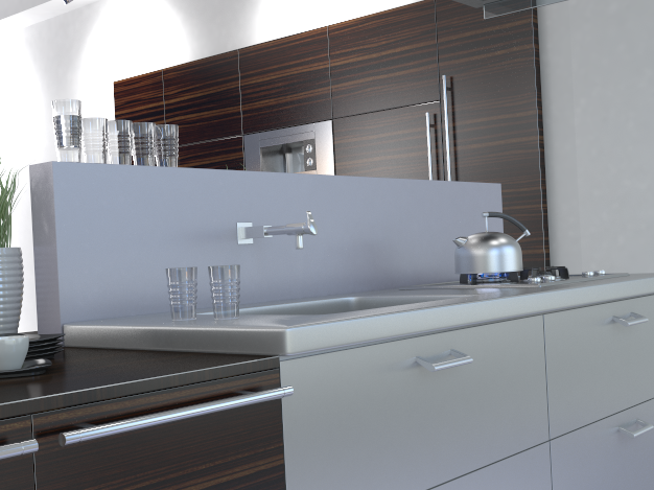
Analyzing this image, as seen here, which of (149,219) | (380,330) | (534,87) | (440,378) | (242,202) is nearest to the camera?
(380,330)

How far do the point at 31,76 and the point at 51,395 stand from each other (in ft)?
24.0

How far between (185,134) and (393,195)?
3776 millimetres

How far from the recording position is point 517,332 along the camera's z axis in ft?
8.17

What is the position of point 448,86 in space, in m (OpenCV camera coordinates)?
(0.70, -0.91, 5.38)

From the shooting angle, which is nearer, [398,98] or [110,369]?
[110,369]

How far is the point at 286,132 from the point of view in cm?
617

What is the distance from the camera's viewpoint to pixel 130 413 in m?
1.47

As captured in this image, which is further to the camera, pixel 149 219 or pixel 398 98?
pixel 398 98

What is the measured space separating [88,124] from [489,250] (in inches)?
53.0

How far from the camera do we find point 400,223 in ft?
10.9

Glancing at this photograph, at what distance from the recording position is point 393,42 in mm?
5614

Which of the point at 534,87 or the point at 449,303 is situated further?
the point at 534,87

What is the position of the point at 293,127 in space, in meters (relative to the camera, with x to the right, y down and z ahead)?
(-0.23, -0.77, 6.14)

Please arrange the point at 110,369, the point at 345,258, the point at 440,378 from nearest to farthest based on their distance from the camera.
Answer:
the point at 110,369 < the point at 440,378 < the point at 345,258

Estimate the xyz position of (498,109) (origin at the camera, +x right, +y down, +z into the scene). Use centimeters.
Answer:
(95, -75, 518)

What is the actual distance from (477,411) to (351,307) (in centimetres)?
69

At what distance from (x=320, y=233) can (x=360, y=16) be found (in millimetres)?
3195

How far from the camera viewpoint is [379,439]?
199cm

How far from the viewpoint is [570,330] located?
8.99 ft

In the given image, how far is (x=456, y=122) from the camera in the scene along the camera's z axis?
17.6 feet

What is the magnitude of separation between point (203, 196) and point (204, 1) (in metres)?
4.48

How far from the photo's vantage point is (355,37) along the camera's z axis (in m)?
5.79
